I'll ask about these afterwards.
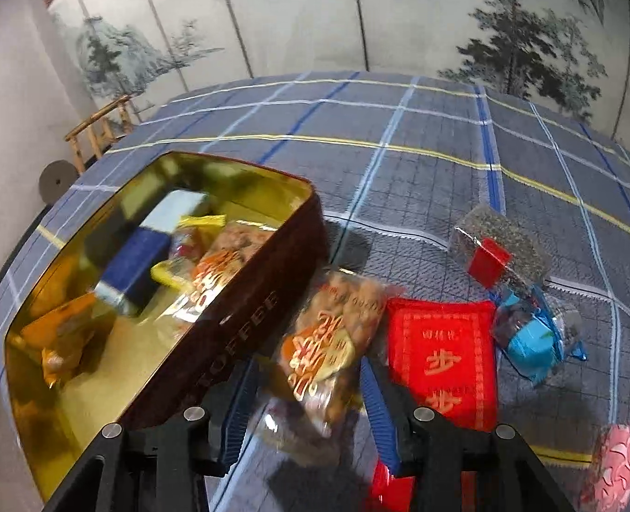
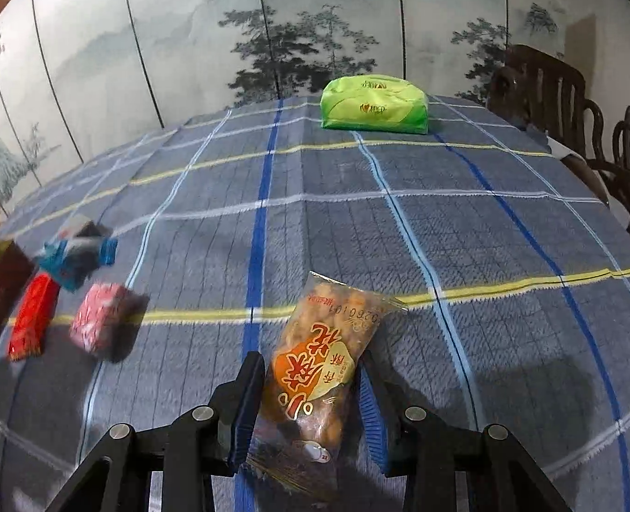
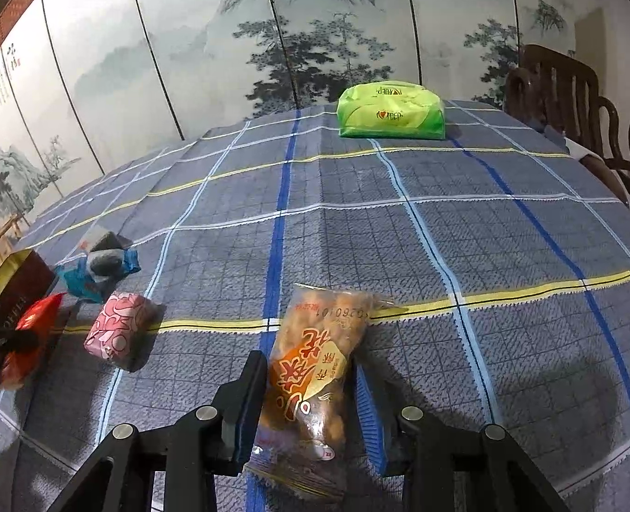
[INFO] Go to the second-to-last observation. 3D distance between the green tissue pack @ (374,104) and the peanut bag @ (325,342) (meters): 0.305
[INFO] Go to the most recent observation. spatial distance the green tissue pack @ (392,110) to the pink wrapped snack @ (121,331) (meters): 0.348
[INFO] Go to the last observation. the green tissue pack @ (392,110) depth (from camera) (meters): 0.306
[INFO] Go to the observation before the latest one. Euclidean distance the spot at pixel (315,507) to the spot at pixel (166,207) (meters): 0.270
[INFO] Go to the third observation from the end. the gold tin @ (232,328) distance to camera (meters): 0.123
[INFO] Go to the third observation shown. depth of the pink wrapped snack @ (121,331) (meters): 0.138
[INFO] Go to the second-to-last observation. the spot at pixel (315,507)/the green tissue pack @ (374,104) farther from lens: green tissue pack @ (374,104)
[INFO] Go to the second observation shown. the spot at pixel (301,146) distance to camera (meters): 0.312
